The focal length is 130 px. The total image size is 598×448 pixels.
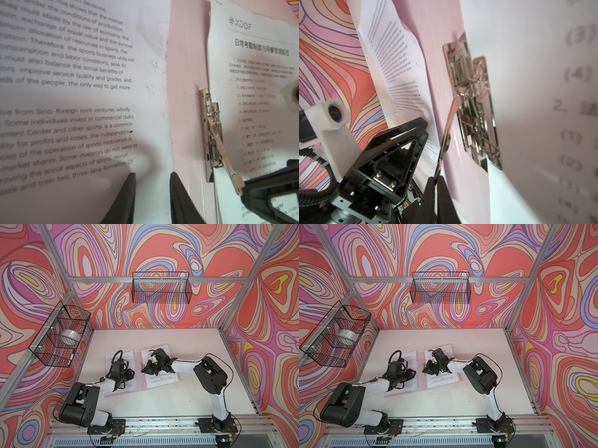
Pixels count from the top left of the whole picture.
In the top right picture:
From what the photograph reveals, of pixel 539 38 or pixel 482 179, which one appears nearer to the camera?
pixel 539 38

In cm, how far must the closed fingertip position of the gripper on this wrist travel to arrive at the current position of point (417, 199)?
34.7

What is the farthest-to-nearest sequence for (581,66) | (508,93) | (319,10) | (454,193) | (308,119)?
(319,10) → (454,193) → (308,119) → (508,93) → (581,66)

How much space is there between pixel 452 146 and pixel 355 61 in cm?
49.8

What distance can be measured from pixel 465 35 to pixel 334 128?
0.519ft

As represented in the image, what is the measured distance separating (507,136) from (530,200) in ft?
0.14

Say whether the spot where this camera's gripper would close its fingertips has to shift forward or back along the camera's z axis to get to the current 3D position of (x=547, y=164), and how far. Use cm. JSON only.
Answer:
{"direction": "back", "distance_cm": 2.3}

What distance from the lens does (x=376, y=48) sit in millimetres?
249

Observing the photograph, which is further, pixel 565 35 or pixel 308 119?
pixel 308 119

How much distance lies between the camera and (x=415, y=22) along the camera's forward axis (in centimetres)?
11.1

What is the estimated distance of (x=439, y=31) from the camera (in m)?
0.09

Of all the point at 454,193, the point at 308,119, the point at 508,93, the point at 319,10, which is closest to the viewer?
the point at 508,93

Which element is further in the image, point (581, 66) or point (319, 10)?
point (319, 10)

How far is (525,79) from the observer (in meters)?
0.06

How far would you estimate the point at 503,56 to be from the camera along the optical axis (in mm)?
66

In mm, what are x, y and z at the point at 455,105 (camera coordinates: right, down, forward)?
(4, -5, 97)

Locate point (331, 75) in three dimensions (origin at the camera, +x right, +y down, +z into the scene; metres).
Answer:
(-0.408, -0.117, 0.392)

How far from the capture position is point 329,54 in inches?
14.88

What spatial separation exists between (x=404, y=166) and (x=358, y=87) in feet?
1.48

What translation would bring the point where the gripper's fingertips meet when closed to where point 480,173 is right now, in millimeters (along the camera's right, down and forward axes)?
(39, 2, 24)

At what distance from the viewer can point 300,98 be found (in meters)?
0.36

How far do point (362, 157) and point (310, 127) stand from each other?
0.200 feet

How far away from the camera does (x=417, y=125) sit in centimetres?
16.7

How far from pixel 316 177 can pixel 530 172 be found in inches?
26.52

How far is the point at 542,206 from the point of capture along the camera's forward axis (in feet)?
0.27

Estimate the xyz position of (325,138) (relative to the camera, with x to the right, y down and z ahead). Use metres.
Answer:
(-0.133, 0.027, 0.122)

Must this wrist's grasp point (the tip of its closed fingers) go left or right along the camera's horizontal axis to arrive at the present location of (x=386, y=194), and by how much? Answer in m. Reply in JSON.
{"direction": "left", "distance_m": 0.058}
